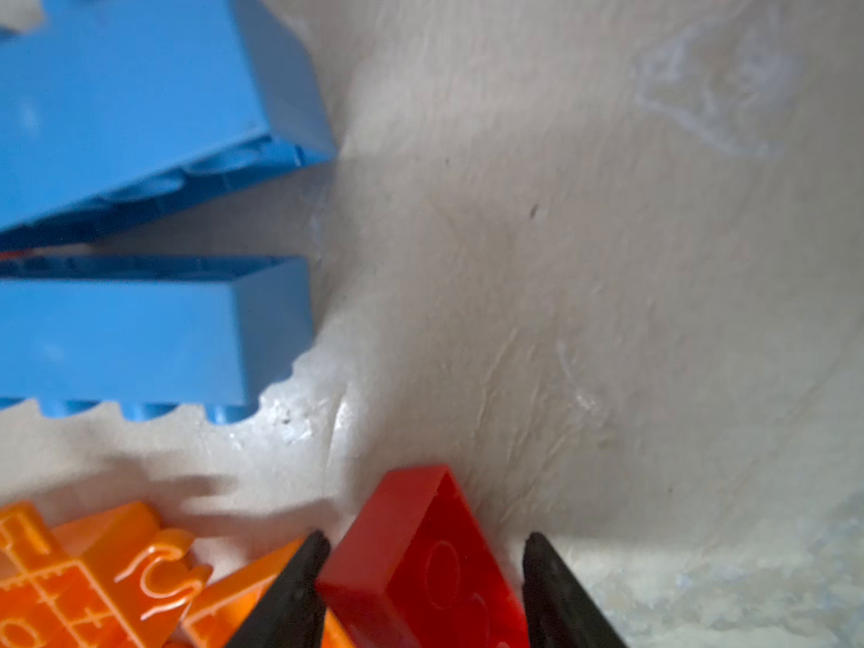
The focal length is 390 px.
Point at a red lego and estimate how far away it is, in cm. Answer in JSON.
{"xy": [411, 584], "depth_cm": 7.5}
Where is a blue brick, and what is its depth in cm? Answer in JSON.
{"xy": [153, 334], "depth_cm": 6.1}
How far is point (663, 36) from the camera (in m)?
0.071
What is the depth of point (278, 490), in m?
0.107
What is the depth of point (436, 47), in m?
0.074
